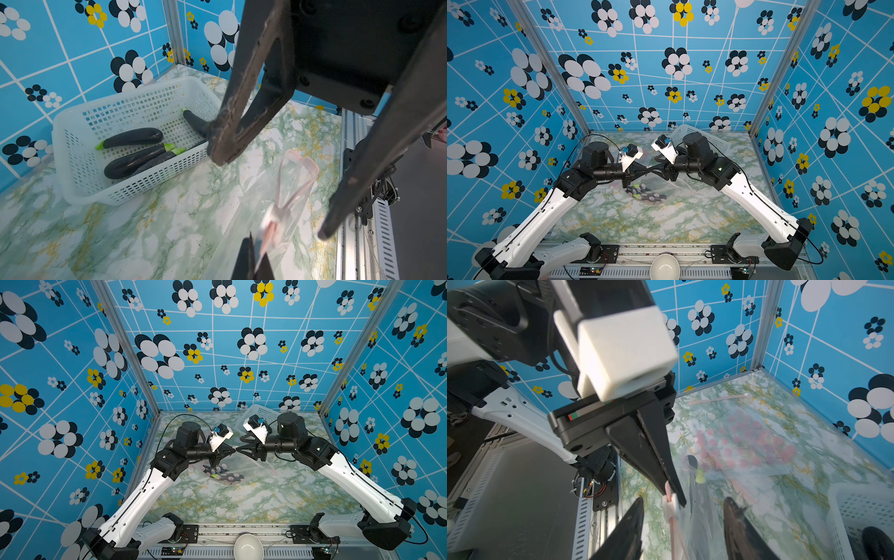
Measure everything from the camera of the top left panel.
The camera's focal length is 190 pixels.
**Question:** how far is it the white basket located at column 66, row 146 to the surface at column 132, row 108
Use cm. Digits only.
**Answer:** 17.7

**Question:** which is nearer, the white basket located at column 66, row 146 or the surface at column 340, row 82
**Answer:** surface at column 340, row 82

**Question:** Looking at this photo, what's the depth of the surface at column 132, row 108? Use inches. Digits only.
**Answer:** 22.4

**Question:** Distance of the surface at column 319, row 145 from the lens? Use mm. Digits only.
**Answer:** 573

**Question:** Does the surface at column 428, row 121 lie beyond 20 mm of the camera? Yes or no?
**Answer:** yes

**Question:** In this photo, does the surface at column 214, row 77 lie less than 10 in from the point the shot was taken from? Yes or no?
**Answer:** no

